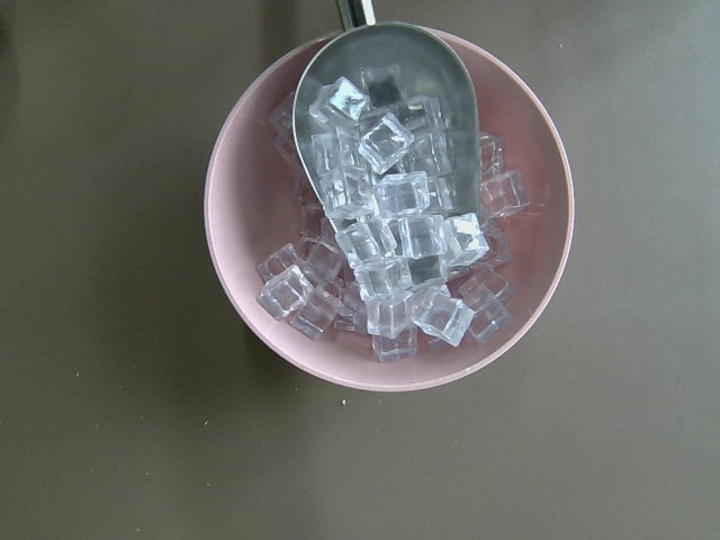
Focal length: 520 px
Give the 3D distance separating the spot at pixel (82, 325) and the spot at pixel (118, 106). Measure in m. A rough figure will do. 0.16 m
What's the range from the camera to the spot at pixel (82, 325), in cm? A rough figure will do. 37 cm
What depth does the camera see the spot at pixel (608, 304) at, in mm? 377 mm
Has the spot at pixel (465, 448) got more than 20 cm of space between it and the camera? yes
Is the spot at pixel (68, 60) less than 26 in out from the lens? yes
